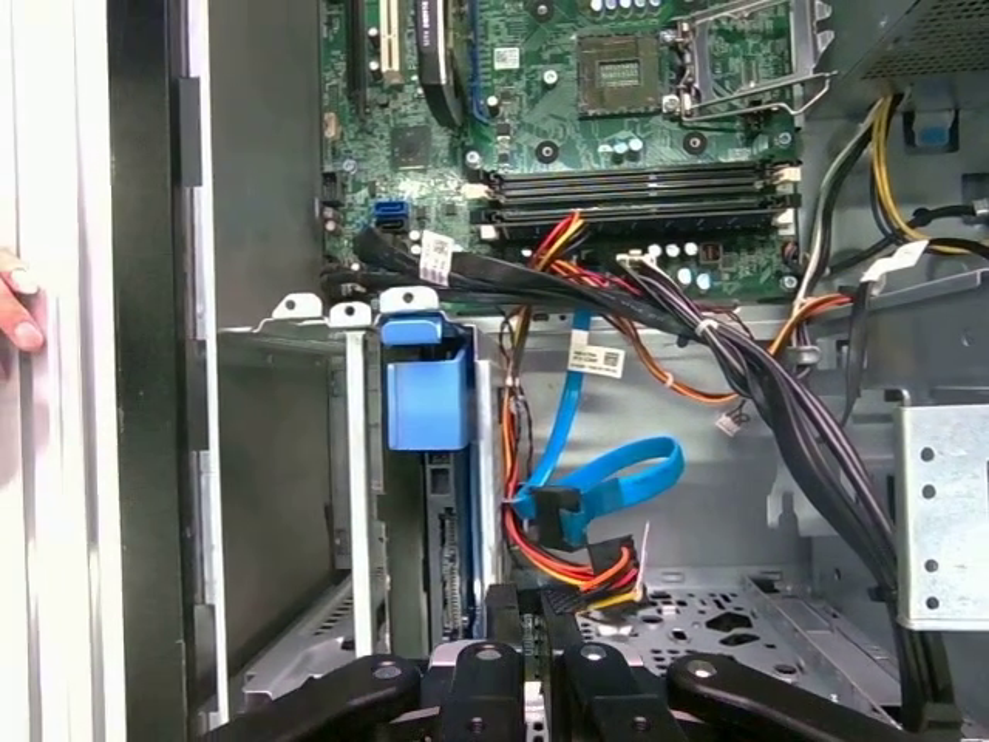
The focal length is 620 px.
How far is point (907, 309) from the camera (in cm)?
21.4
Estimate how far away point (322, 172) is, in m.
0.320
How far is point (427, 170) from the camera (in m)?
0.322
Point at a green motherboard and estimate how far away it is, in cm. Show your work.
Pixel: (567, 81)
Edge pixels: (323, 149), (796, 149)
Apparent size = 796 - 323 = 473 px
Actual size ≈ 24.4 cm
Depth = focal length * actual size / apparent size = 620 * 24.4 / 473 = 32.0 cm
